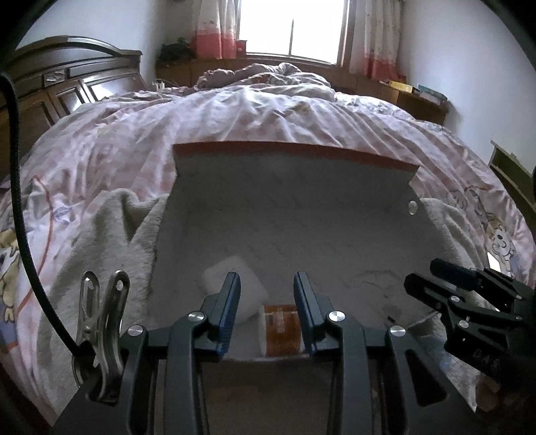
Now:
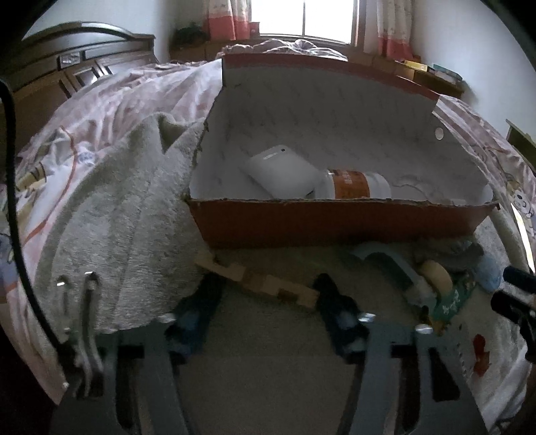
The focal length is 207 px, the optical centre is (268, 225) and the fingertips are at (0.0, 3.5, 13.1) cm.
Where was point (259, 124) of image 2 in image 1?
[218, 210]
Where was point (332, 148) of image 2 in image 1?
[288, 247]
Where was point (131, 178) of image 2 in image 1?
[100, 281]
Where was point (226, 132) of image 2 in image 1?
[185, 223]
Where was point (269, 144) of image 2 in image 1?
[224, 247]
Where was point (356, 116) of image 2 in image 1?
[319, 198]
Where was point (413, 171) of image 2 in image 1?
[376, 262]
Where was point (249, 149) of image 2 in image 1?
[204, 253]
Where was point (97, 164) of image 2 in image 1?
[71, 253]
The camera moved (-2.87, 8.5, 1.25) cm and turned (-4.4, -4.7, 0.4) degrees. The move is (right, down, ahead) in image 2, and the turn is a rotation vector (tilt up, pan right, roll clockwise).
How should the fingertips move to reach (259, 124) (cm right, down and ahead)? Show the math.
Match in image 1: (218, 210)
Lens distortion: too large to triangulate
Depth ~ 22.3 cm
Right of the camera ~ -1.0 cm
Down from the camera ~ -11.9 cm
Offset = (right, down, depth) - fingertips = (-1.0, -11.9, 22.3) - (0.0, 3.5, 13.1) = (-1.0, -15.4, 9.2) cm
Would closing now pinch that exact spot? no
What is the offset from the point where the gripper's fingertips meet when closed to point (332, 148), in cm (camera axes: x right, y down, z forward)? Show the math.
Match in image 1: (288, 247)
Lens distortion: too large to triangulate
Depth ~ 20.0 cm
Right of the camera ~ 6.7 cm
Down from the camera ~ -8.1 cm
Offset = (right, down, depth) - fingertips = (6.7, -8.1, 20.0) - (0.0, 3.5, 13.1) = (6.7, -11.6, 6.9) cm
Would closing now pinch that exact spot? no
